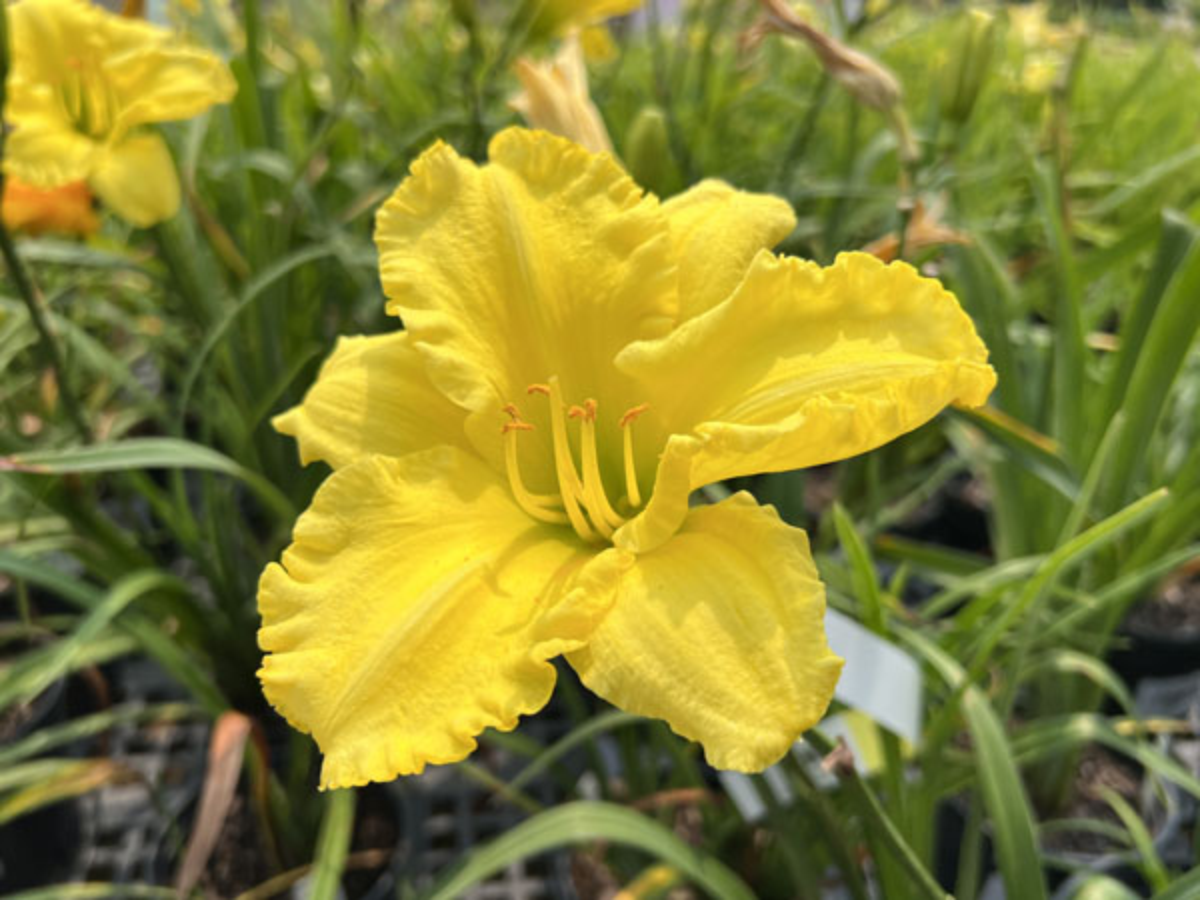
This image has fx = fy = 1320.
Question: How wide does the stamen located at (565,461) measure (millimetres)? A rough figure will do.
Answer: 3

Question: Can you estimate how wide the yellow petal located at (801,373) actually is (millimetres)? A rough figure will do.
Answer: 36

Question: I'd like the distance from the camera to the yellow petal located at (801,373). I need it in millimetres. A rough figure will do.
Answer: 228

